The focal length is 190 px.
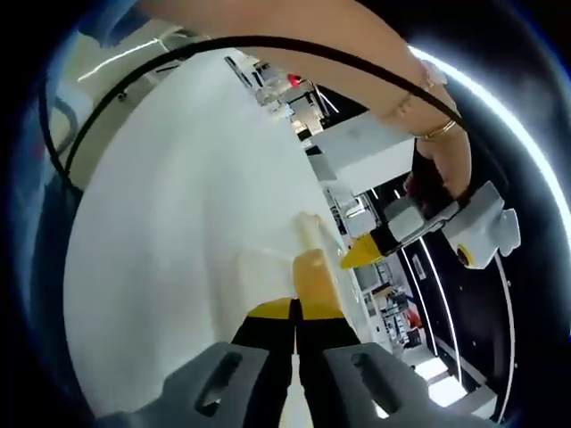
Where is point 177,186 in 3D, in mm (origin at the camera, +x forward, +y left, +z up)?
(195, 145, 37)

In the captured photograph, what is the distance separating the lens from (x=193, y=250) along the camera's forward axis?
7.26 inches

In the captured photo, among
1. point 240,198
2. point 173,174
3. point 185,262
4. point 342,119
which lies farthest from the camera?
point 342,119

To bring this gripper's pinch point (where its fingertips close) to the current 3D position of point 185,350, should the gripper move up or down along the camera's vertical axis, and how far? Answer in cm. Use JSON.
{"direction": "down", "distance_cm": 6.3}

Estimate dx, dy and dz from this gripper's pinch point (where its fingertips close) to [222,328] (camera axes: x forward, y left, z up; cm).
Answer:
(4.0, 9.1, -6.6)

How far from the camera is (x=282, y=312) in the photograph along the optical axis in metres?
0.089

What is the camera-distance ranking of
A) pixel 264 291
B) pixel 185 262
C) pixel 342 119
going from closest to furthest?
pixel 185 262
pixel 264 291
pixel 342 119

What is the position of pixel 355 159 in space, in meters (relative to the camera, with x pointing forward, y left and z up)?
(2.932, -0.991, 0.973)

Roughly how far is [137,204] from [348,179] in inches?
133.07

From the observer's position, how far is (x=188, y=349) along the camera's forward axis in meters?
0.117

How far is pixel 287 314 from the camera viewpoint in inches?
3.46

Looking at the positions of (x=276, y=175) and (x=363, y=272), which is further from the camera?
(x=363, y=272)

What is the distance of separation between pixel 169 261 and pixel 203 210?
0.309ft

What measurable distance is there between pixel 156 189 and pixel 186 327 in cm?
14.5

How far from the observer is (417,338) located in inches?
136.92

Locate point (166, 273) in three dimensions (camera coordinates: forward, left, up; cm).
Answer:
(14.0, 12.1, -5.2)

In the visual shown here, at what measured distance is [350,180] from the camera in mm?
3317

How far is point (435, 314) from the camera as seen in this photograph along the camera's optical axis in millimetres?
3672

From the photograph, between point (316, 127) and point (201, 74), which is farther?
point (316, 127)

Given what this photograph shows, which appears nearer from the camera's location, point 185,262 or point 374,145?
point 185,262

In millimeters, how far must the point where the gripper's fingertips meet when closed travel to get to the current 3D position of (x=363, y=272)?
2242

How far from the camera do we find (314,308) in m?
0.094

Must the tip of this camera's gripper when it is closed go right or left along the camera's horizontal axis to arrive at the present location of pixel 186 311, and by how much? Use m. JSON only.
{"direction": "left", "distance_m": 0.115}

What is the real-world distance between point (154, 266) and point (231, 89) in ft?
2.220

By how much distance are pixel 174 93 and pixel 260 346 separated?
38.8 cm

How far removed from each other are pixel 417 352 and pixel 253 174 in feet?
19.088

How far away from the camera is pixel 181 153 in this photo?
220 mm
